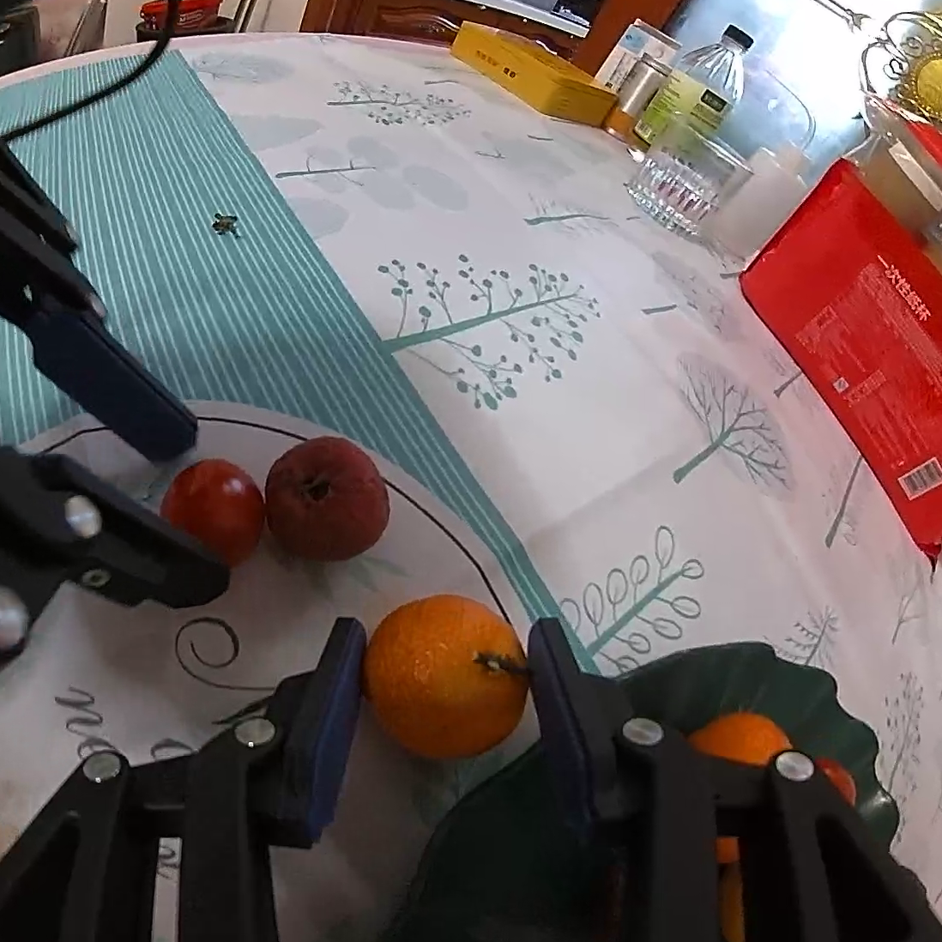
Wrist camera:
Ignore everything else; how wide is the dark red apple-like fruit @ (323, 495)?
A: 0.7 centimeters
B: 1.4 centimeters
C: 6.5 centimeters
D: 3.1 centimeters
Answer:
D
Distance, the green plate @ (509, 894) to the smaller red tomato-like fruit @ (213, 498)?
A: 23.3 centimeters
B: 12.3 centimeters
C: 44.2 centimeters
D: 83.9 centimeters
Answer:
B
